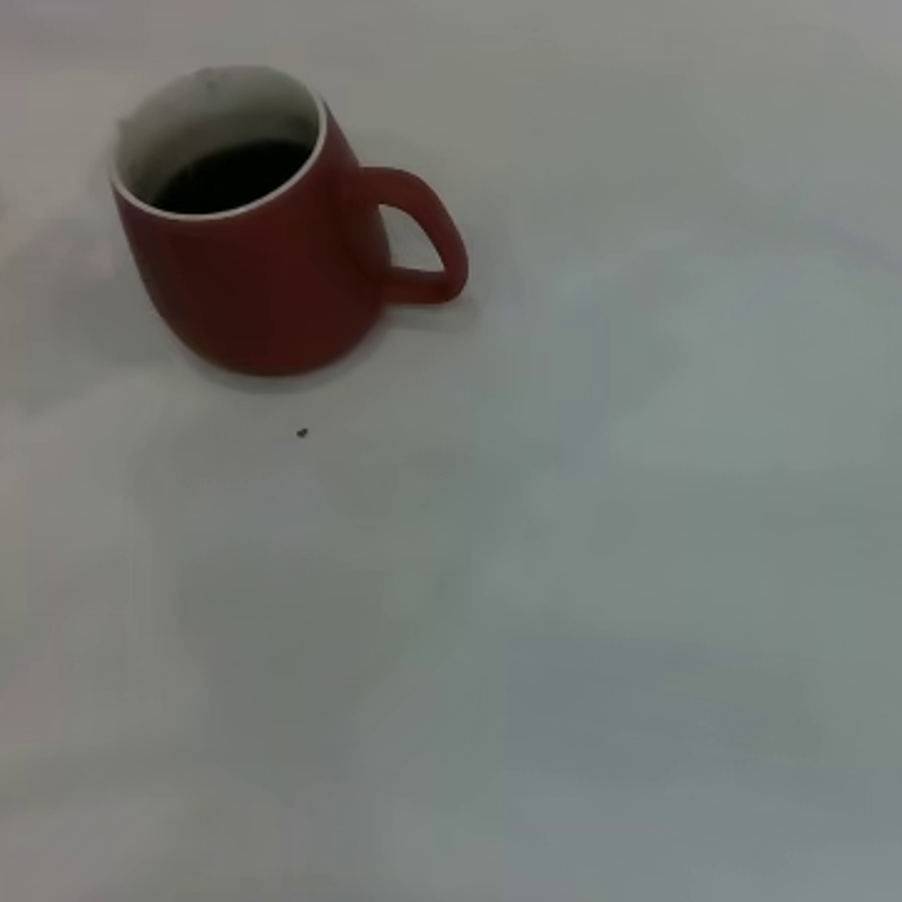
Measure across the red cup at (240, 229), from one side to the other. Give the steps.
Real size ≈ 9.3 cm
Edges: (143, 281), (363, 164)
Apparent size = √((363 − 143)² + (281 − 164)²) = 249 px
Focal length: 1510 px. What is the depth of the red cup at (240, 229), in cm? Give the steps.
Depth = focal length × real size ÷ apparent size = 1510 × 9.3 ÷ 249 = 56.4 cm
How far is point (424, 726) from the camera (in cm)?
52.7
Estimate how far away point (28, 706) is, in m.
0.537
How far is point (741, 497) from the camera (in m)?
0.571
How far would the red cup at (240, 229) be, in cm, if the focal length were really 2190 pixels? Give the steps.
Depth = focal length × real size ÷ apparent size = 2190 × 9.3 ÷ 249 = 81.8 cm
